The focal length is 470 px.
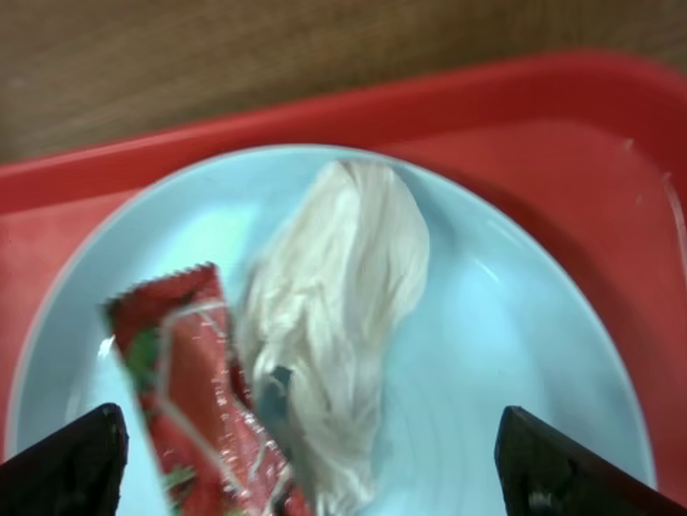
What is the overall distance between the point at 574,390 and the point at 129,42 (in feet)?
0.632

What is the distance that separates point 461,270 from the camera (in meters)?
0.135

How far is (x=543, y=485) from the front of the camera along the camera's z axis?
79 millimetres

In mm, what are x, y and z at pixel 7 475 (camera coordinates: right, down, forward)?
(-46, 30, 60)

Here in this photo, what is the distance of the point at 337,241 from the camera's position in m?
0.124

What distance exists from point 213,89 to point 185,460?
125mm

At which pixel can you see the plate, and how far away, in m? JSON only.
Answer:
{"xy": [530, 357], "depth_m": 0.131}

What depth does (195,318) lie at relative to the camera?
123mm

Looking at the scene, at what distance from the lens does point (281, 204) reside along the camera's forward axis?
5.64 inches

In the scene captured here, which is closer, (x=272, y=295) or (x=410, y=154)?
(x=272, y=295)

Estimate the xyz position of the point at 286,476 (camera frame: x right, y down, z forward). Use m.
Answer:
(-0.015, 0.059, 0.124)

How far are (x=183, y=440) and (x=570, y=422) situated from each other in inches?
4.09

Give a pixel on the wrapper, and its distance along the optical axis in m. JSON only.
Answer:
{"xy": [193, 402], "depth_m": 0.123}

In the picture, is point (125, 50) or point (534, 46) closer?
point (534, 46)

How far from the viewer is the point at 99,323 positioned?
0.154 m

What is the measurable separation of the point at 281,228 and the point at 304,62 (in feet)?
0.202

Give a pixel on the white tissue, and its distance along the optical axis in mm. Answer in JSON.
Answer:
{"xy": [337, 310], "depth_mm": 123}

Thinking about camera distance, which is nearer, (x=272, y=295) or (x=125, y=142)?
(x=272, y=295)

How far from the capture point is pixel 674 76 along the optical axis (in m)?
0.129

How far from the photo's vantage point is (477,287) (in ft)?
0.441
